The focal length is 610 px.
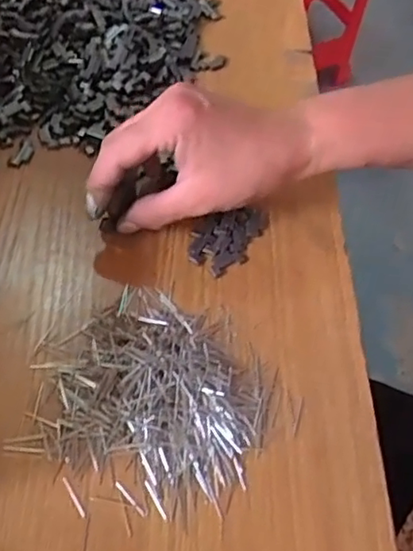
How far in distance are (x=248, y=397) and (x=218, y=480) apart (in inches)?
1.75

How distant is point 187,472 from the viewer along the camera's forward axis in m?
0.301

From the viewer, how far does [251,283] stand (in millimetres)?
365

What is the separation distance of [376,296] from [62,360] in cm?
110.6

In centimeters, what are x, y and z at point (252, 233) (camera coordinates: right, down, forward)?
(2.9, -2.7, 38.1)

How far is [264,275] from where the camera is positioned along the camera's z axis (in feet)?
1.215

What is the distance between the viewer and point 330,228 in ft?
1.303

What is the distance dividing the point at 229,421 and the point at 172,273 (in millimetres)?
95

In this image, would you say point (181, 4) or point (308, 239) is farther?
point (181, 4)

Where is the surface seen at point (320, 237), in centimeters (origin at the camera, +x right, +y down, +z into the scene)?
(7.4, -2.5, 39.4)

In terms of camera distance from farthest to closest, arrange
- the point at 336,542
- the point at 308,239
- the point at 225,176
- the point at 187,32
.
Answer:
the point at 187,32
the point at 308,239
the point at 225,176
the point at 336,542

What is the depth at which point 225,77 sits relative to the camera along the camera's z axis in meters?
0.467

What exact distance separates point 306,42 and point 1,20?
9.55 inches

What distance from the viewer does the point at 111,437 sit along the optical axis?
0.303 metres

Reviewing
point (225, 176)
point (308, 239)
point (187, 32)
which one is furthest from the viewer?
point (187, 32)

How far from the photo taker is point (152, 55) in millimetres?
435

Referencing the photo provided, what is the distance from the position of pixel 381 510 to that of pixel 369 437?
0.035 meters

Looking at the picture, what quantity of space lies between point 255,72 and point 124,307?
0.238m

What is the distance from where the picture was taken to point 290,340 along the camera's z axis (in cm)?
35.0

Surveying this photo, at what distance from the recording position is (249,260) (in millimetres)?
372

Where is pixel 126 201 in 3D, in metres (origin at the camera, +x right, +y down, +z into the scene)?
(-0.048, -0.044, 0.358)

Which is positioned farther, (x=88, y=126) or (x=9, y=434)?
(x=88, y=126)

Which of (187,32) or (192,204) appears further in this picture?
(187,32)
